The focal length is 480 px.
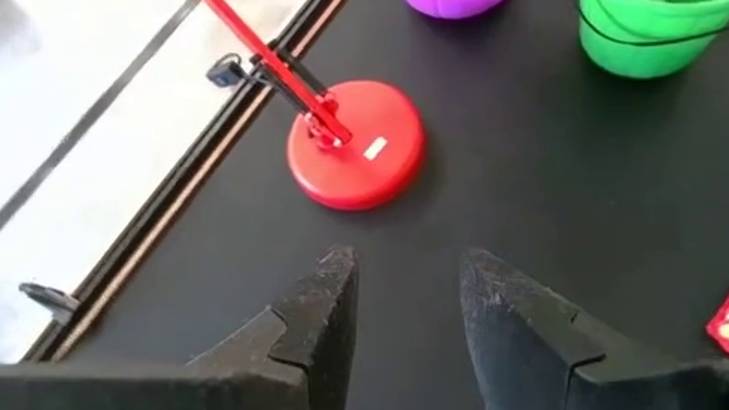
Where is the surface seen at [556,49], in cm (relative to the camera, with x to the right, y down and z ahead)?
(21.2, -17.1, 52.1)

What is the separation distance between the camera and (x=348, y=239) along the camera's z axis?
49.3 centimetres

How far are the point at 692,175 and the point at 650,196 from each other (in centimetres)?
4.3

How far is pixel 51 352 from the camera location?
1.672 feet

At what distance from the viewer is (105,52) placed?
202.6 cm

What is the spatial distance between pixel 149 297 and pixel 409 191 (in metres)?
0.298

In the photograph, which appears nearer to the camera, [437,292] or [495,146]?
[437,292]

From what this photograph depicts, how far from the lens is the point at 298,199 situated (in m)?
0.524

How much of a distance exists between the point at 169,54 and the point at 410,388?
1867 mm

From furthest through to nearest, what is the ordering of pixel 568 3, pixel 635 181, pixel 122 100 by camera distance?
pixel 122 100, pixel 568 3, pixel 635 181

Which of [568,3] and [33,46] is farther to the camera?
[33,46]

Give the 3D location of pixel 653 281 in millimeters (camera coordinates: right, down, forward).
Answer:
(249, 65, 411)

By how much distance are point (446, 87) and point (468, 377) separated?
0.304 m

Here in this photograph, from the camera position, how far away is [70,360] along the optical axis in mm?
510

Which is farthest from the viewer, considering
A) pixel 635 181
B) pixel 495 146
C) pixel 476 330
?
pixel 495 146

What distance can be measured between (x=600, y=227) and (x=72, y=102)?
2107mm

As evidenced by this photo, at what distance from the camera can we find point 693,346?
0.385 metres

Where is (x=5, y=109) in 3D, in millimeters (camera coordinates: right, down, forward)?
(-1527, -406, 2033)

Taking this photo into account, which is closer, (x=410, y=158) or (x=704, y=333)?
(x=704, y=333)

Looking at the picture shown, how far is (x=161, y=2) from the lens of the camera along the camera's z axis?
2067 millimetres

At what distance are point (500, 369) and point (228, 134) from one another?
0.538 metres

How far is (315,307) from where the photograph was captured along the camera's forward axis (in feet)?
0.245

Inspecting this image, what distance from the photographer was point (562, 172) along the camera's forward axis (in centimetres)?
46.7
